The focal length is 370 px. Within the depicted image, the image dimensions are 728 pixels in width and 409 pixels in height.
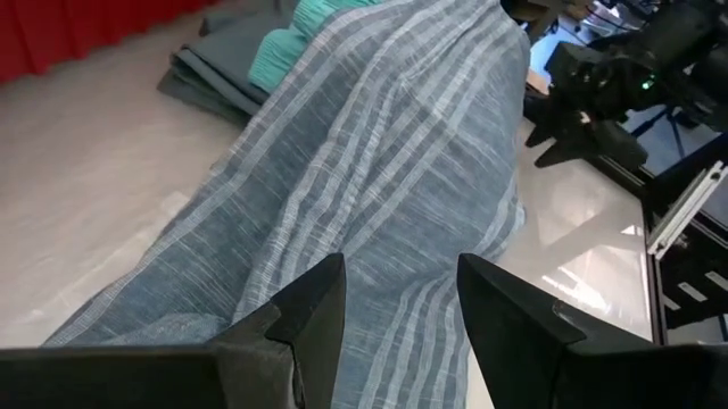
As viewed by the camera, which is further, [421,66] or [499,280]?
[421,66]

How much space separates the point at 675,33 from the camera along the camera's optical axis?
1.144 feet

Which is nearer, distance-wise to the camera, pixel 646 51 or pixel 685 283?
pixel 646 51

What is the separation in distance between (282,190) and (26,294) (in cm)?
15.1

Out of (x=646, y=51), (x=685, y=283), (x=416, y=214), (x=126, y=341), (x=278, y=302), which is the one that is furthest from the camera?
(x=685, y=283)

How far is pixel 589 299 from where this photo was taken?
389 millimetres

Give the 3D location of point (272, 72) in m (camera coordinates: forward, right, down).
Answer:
(0.285, -0.074, -0.106)

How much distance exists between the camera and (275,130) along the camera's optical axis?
0.257 meters

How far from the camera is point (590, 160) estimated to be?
0.557 m

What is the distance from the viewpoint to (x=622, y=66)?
1.189ft

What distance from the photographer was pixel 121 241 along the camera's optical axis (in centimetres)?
23.3

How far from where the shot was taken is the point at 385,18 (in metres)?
0.290

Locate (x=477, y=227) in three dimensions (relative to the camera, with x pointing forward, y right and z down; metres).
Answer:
(0.263, 0.078, 0.014)

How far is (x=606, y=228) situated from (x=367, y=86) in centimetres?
40.2

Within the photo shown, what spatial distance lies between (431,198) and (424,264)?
0.047 meters

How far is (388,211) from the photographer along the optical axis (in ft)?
0.828

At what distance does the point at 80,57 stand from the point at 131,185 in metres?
0.120

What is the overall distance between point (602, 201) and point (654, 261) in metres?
0.099

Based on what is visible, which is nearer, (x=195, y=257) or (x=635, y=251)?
(x=195, y=257)

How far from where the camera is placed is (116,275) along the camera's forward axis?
0.725ft

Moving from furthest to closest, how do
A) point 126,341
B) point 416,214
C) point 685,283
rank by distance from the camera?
point 685,283
point 416,214
point 126,341

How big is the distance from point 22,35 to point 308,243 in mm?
234

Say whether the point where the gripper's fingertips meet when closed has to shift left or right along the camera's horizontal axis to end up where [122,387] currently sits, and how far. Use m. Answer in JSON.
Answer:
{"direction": "left", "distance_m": 0.034}

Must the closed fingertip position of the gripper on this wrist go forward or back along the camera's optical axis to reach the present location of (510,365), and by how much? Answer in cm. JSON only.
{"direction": "back", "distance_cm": 3.5}

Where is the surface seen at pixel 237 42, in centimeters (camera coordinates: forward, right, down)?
(31.7, -11.2, -14.3)

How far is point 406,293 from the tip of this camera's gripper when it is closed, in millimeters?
156

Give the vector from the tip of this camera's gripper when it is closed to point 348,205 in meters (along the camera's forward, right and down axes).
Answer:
(0.120, -0.022, -0.021)
